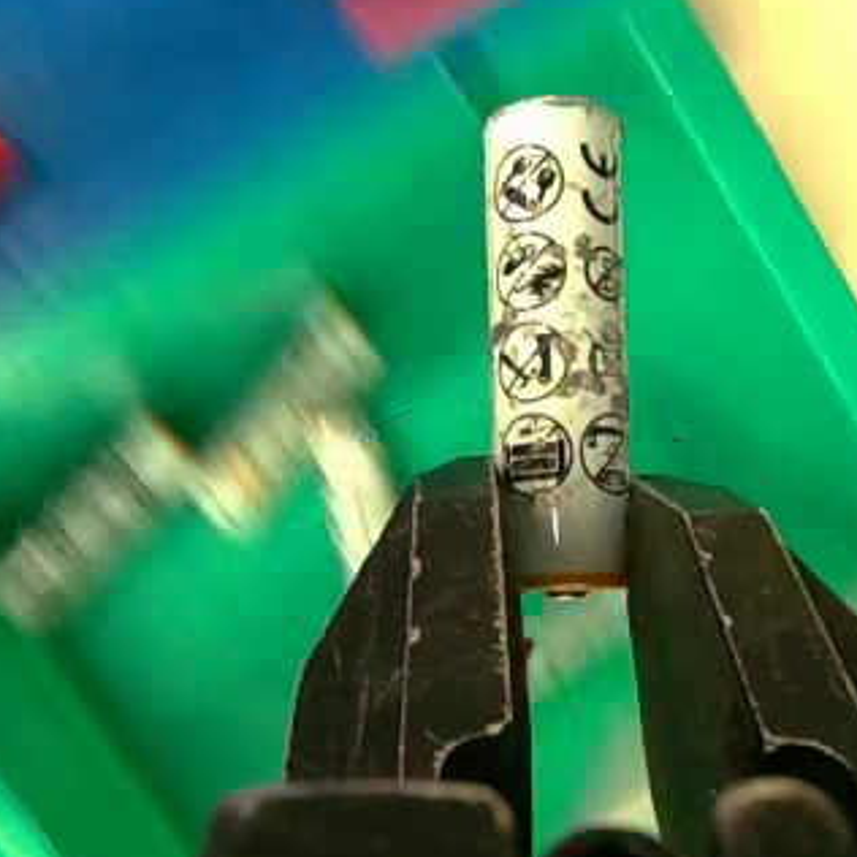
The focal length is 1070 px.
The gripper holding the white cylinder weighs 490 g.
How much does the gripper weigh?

The gripper weighs 490 g.

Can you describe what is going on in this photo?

A dark, scuffed two-fingered gripper is holding a white cylindrical battery printed with black warning symbols. Below it is a bright green surface with some blurry whitish objects lying on the left. Blue, red and pale yellow areas show blurrily near the top of the view.

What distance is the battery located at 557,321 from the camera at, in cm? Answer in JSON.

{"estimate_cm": 10.1}

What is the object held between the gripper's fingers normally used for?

It is normally used to supply electrical power to small devices.

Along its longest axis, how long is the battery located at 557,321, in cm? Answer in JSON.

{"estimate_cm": 4.8}

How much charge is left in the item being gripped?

I can't tell how much charge is left from the photo.

